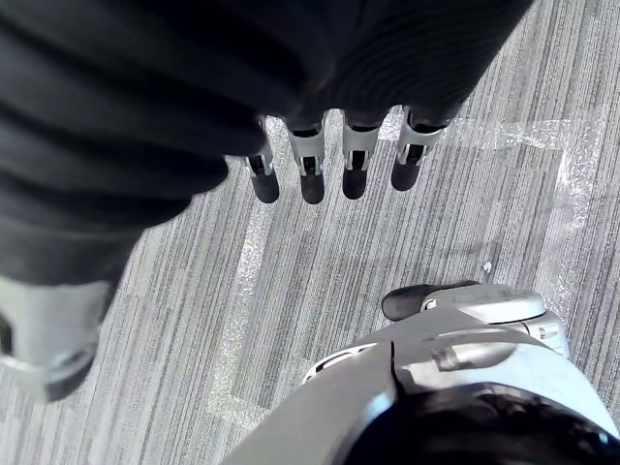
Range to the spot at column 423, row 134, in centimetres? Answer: That's 12.3 cm.
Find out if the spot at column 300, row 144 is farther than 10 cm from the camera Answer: Yes
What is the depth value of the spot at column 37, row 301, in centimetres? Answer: It's roughly 8.1 cm from the lens.
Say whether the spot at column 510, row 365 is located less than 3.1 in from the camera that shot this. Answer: No
